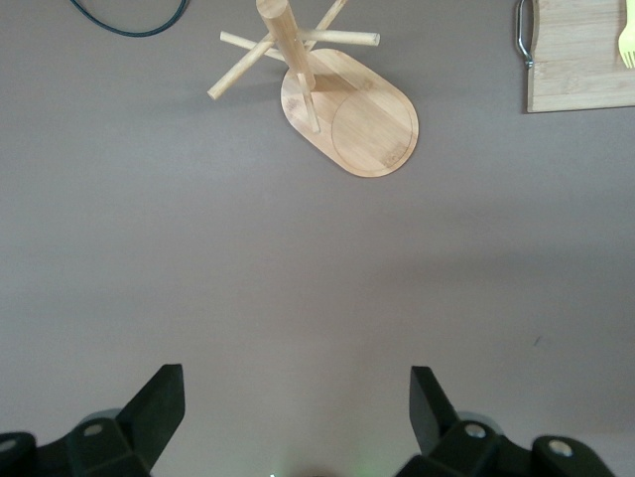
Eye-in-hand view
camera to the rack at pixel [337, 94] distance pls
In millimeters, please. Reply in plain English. In camera coordinates, the rack at pixel [337, 94] has a depth of 563 millimeters.
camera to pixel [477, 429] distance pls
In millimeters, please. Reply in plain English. In camera coordinates, pixel [477, 429] has a depth of 104 millimeters.
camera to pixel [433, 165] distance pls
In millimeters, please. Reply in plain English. In camera coordinates, pixel [433, 165] has a depth of 584 millimeters.
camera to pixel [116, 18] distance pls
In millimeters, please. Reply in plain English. In camera coordinates, pixel [116, 18] has a depth of 572 millimeters.
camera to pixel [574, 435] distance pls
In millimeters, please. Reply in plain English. In camera coordinates, pixel [574, 435] has a depth of 647 millimeters.
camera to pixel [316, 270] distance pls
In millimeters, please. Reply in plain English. In camera coordinates, pixel [316, 270] has a depth of 623 millimeters.
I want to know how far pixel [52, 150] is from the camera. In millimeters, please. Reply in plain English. Measured from the camera, pixel [52, 150] is 613 millimeters away.
